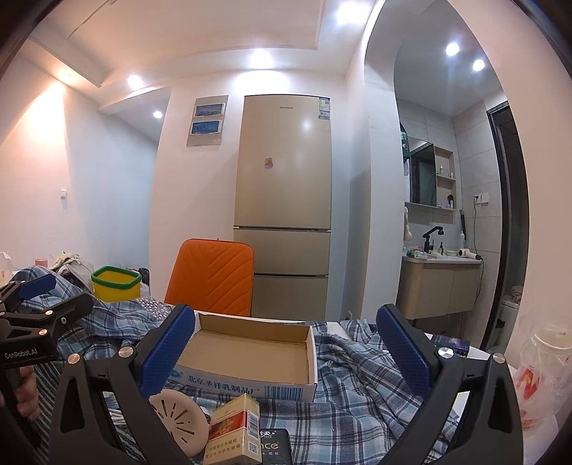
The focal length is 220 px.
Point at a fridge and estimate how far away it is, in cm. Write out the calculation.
Location: (282, 205)
Opposite edges: (235, 204), (330, 209)
Span in pixels = sqrt((330 - 235)**2 + (209 - 204)**2) = 95 px
Real span ~ 50.5 cm
Distance from the camera = focal length * real span / span in pixels = 220 * 50.5 / 95 = 116.9 cm
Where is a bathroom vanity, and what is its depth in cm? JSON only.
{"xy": [439, 286], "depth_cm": 120.9}
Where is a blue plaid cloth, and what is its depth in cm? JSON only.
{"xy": [362, 407], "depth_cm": 21.7}
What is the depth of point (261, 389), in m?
0.232
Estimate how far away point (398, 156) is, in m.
1.189
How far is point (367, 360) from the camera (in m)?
0.287
